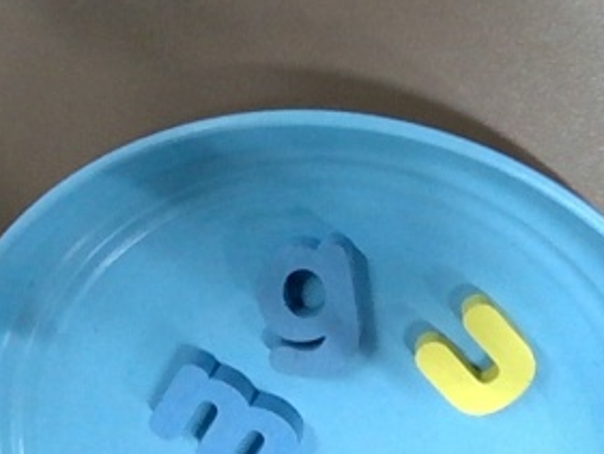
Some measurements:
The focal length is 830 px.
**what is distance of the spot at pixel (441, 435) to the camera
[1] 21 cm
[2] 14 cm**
[1]

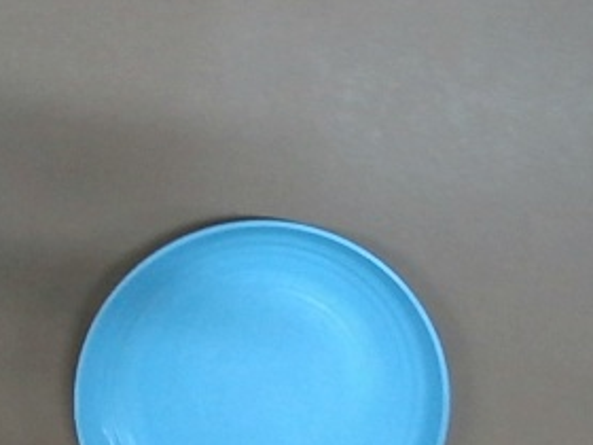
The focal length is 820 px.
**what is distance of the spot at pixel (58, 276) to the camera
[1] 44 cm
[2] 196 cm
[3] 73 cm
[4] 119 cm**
[1]

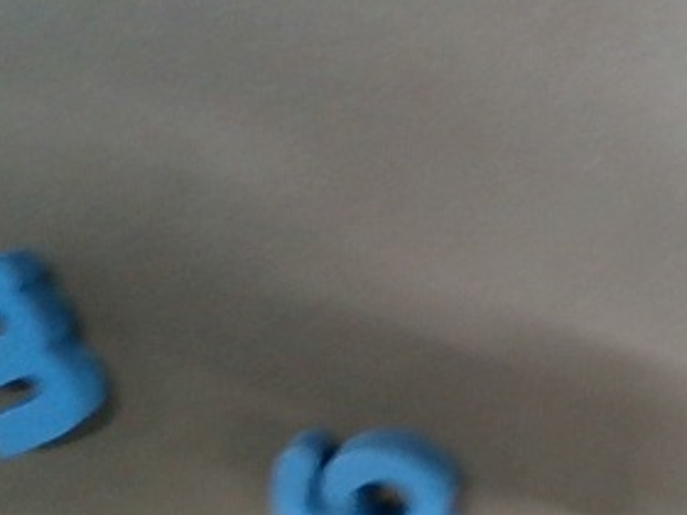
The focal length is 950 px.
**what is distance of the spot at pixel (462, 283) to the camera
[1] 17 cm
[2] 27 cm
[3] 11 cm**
[1]

